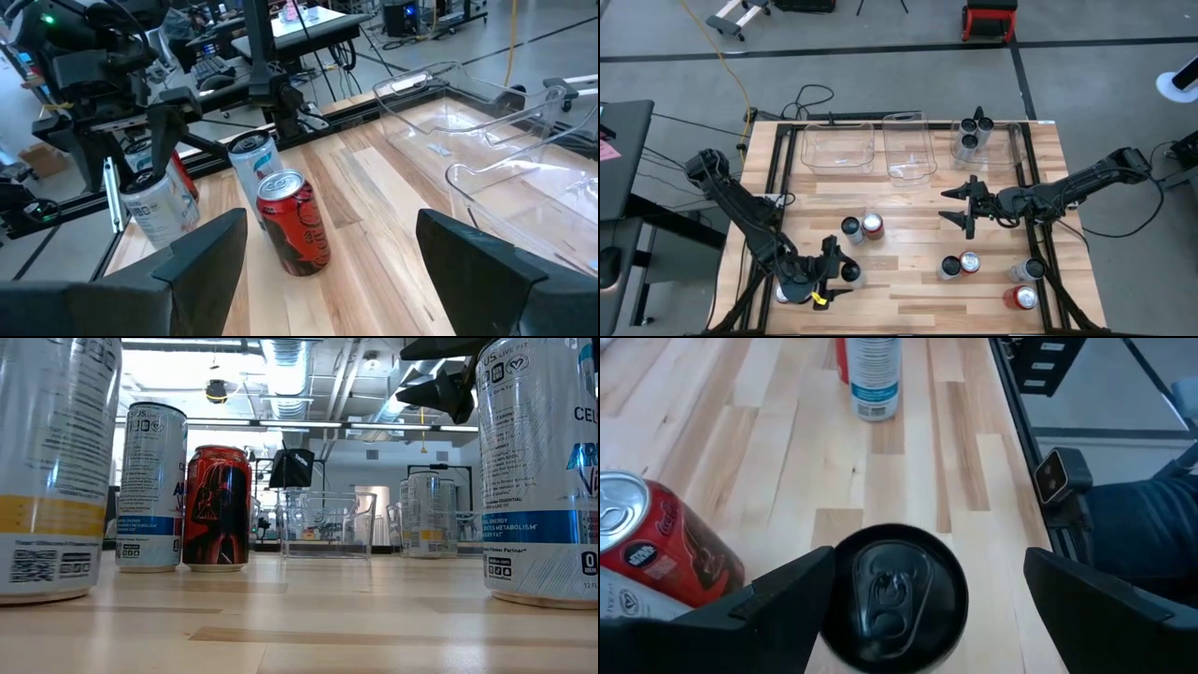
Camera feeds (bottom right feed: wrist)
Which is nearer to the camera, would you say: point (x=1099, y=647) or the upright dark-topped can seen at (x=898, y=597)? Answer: Point (x=1099, y=647).
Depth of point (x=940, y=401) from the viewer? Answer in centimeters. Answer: 39.9 centimeters.
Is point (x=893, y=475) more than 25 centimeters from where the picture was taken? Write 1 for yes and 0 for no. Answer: 1
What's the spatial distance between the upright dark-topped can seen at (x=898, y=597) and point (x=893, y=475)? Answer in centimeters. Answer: 22.2 centimeters.
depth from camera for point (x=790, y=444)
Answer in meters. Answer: 0.344 meters.
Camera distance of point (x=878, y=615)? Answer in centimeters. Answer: 11.7 centimeters.
